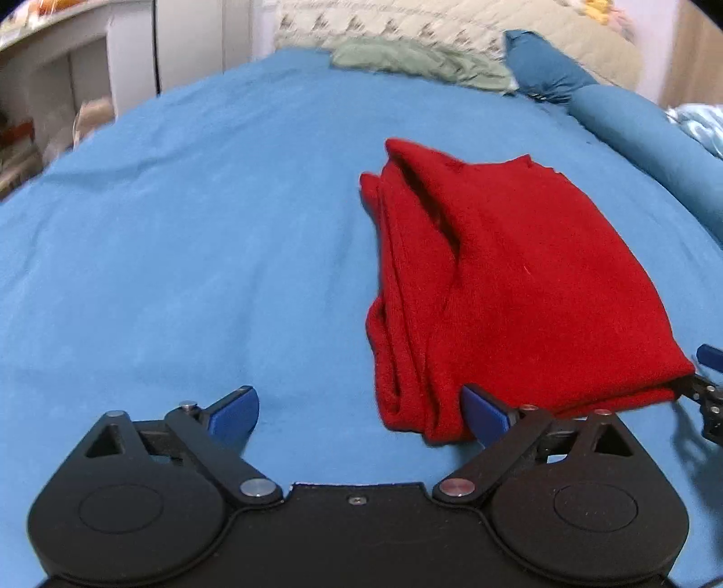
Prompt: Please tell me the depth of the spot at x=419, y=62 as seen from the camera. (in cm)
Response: It's 86.3 cm away.

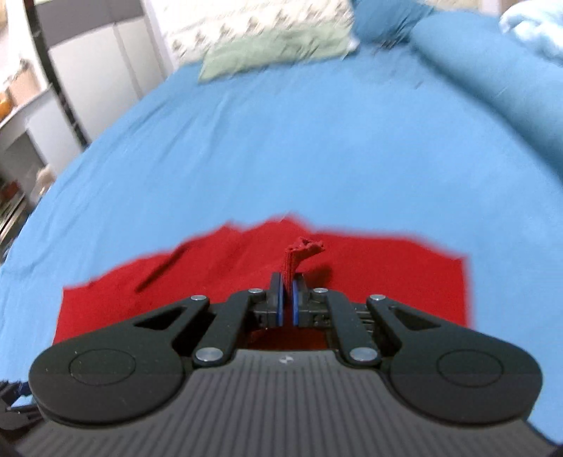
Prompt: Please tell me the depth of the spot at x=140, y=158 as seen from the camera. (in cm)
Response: It's 50.9 cm away.

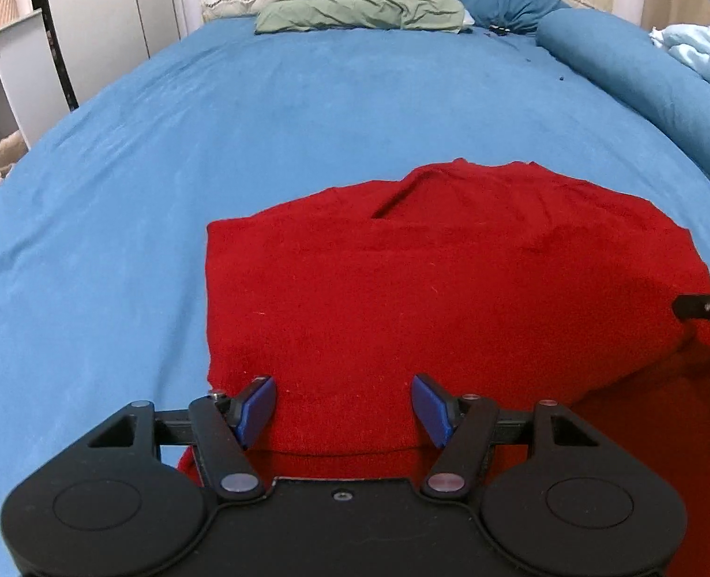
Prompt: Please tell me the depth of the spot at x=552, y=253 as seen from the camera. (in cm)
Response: It's 20.6 cm away.

